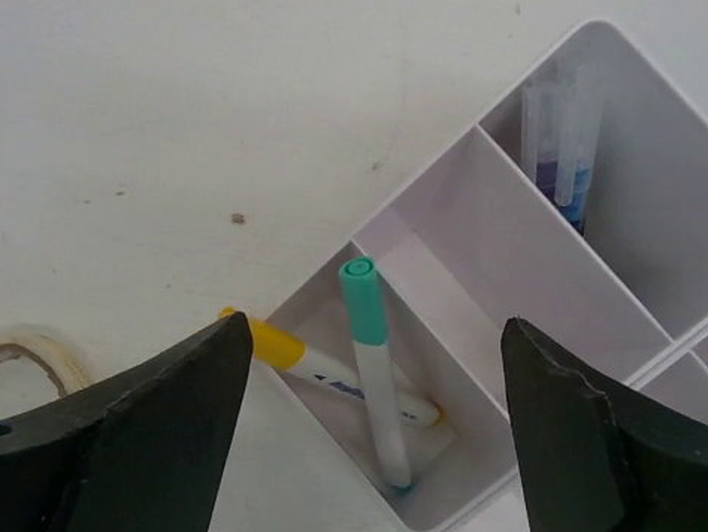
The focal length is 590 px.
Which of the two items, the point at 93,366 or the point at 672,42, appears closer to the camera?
the point at 93,366

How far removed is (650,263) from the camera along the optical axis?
0.715 feet

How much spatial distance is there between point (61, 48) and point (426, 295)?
0.707 ft

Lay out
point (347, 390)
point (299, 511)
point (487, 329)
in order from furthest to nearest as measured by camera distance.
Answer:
point (487, 329)
point (299, 511)
point (347, 390)

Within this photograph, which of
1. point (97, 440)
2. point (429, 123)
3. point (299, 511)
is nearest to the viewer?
point (97, 440)

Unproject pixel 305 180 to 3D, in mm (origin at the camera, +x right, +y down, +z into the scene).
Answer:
(-24, -43, 294)

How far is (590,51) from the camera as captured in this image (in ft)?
0.59

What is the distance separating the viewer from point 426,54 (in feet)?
1.04

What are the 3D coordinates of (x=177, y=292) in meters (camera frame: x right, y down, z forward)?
(-0.081, 0.012, 0.276)

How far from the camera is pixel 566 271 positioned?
0.19 meters

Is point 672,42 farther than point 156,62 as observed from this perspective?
Yes

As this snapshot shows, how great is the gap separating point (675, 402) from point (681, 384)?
1.1 cm

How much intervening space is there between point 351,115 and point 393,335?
0.418ft

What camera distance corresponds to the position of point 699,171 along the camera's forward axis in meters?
0.18

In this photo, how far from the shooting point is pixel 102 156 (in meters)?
0.29

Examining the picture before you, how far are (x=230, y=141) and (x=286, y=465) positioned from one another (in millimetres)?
157

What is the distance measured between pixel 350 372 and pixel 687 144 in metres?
0.14

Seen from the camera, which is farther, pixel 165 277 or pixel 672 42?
pixel 672 42

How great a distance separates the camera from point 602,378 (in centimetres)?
10.1

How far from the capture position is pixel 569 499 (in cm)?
9.3

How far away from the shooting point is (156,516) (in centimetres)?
9.8

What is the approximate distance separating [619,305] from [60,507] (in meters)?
0.16

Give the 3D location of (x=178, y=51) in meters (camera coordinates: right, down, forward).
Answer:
(-0.088, -0.109, 0.302)
